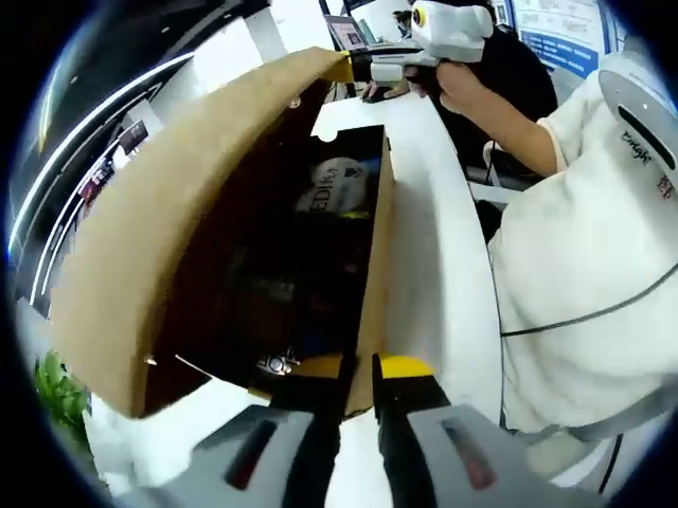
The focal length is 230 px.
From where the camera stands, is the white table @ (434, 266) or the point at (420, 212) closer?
Should be the white table @ (434, 266).

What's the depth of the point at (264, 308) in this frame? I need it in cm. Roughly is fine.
Roughly 17 cm.

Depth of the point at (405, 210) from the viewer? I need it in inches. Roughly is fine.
The depth is 11 in.

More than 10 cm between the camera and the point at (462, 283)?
Yes.

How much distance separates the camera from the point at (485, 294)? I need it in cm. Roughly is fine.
It's about 19 cm away.

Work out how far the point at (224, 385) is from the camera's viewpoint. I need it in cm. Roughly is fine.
Approximately 20 cm.

